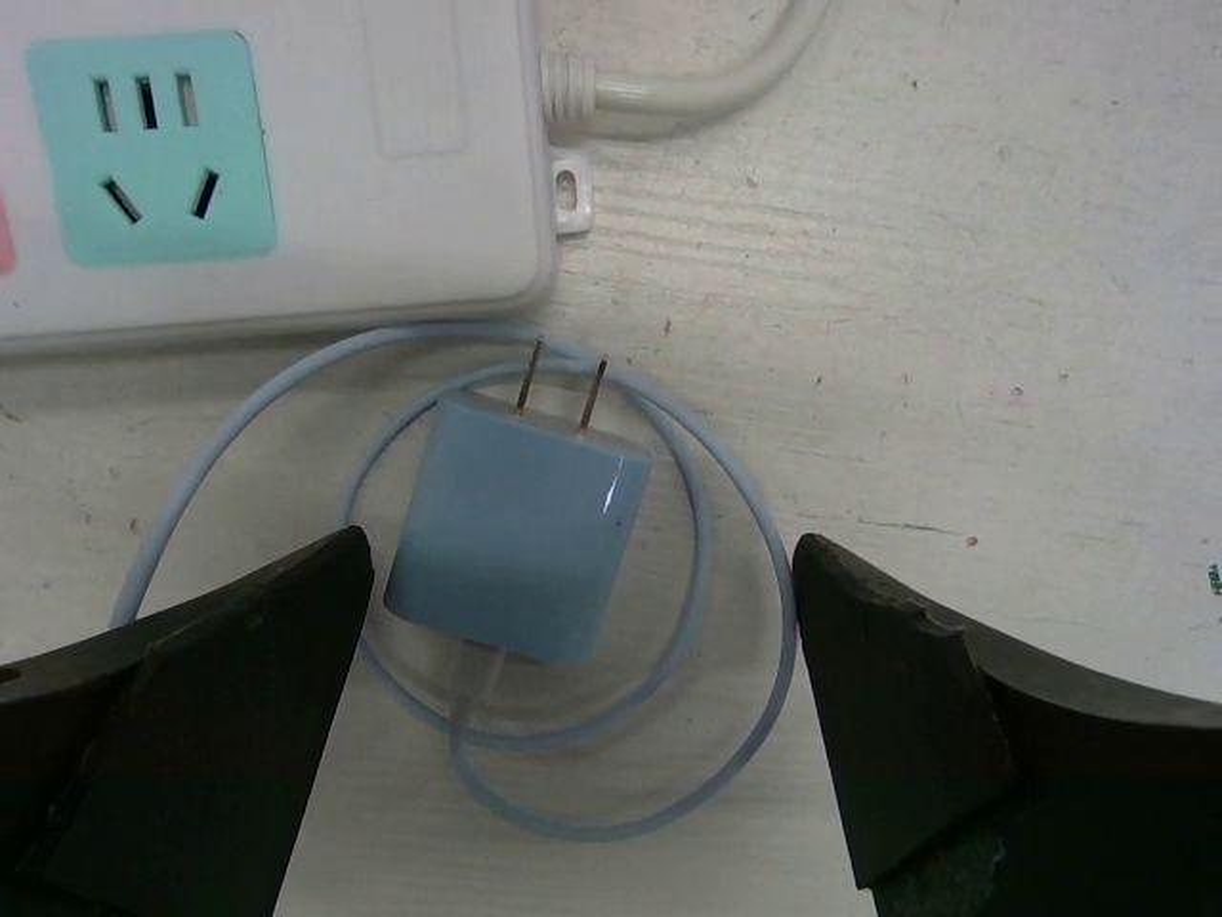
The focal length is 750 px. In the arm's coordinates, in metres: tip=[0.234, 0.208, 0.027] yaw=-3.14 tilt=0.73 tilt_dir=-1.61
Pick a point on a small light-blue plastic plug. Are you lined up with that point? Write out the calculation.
Small light-blue plastic plug: pixel (524, 501)
Going straight down, the gripper lands at: (579, 553)
Gap right in the picture ~ -0.010 m
Gap up in the picture ~ 0.013 m
Picture right, in the arm's axes = (cos(yaw), sin(yaw)) = (cos(-3.14), sin(-3.14)) = (-1.000, -0.002)
Picture up, in the arm's axes = (-sin(yaw), cos(yaw)) = (0.002, -1.000)
Move = gap right * picture right + gap up * picture up = -0.010 * (-1.000, -0.002) + 0.013 * (0.002, -1.000) = (0.010, -0.013) m
New position = tip + move = (0.234, 0.208) + (0.010, -0.013) = (0.244, 0.195) m
Length of the move = sqrt(0.010**2 + (-0.013)**2) = 0.016 m
Lined up (within 0.02 m)? 0.016 < 0.02, so yes
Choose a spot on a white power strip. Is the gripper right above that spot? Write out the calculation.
White power strip: pixel (226, 167)
Going straight down, the gripper lands at: (579, 553)
Gap right in the picture ~ -0.056 m
Gap up in the picture ~ 0.068 m
Picture right, in the arm's axes = (cos(yaw), sin(yaw)) = (cos(-3.14), sin(-3.14)) = (-1.000, -0.002)
Picture up, in the arm's axes = (-sin(yaw), cos(yaw)) = (0.002, -1.000)
Move = gap right * picture right + gap up * picture up = -0.056 * (-1.000, -0.002) + 0.068 * (0.002, -1.000) = (0.056, -0.068) m
New position = tip + move = (0.234, 0.208) + (0.056, -0.068) = (0.290, 0.140) m
Length of the move = sqrt(0.056**2 + (-0.068)**2) = 0.088 m
Lined up (within 0.02 m)? 0.088 >= 0.02, so no
